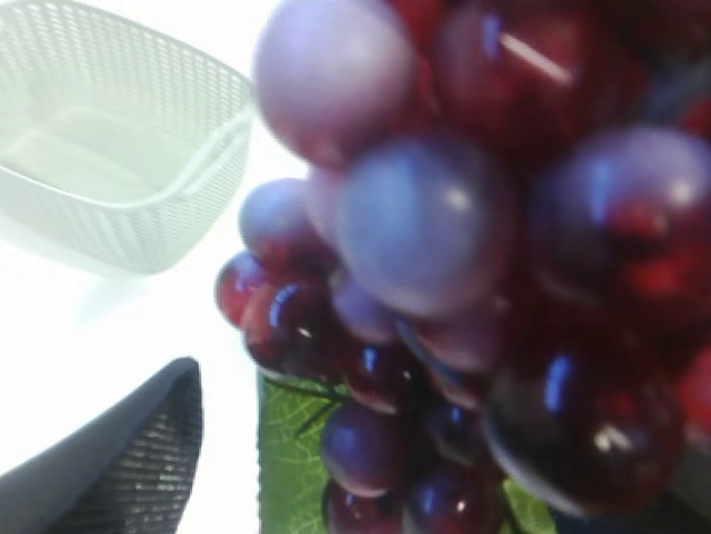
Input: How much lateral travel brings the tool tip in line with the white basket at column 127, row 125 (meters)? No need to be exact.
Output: 0.20 left
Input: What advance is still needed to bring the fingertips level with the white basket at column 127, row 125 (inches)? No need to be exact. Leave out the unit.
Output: 14
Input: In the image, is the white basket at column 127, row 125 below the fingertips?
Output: no
